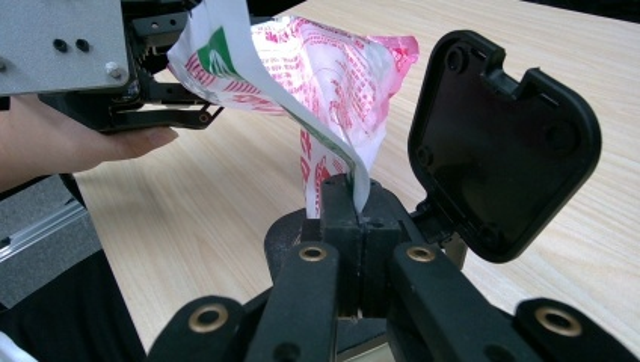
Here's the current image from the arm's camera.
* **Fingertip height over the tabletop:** 0.13 meters
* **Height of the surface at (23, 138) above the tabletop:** 0.11 meters
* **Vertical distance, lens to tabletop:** 0.22 meters
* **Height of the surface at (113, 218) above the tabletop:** 0.00 meters
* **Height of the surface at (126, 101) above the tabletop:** 0.13 meters
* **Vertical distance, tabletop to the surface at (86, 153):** 0.10 meters
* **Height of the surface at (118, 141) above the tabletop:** 0.11 meters
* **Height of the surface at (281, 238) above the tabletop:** 0.08 meters
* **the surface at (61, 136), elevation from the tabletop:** 0.11 meters
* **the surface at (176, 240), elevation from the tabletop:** 0.00 meters
